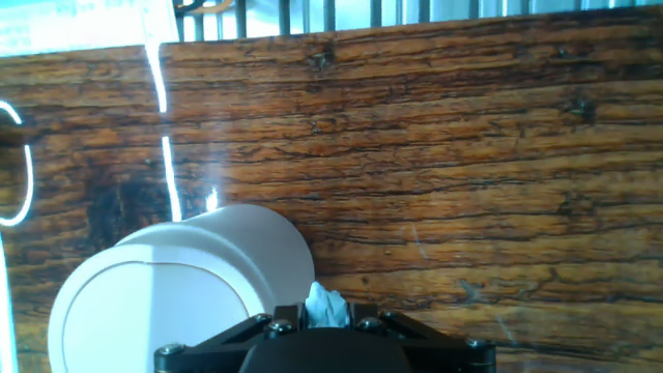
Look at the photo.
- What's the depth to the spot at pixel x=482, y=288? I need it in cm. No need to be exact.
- 40cm, roughly.
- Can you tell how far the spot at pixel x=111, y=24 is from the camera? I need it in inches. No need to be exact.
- It's 17in away.
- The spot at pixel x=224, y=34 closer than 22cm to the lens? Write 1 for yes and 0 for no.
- 0
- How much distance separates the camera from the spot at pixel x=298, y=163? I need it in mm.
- 417mm.
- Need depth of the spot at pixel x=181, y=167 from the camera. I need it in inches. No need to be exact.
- It's about 17in away.
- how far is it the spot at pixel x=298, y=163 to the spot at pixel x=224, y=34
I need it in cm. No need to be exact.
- Best guess: 13cm.
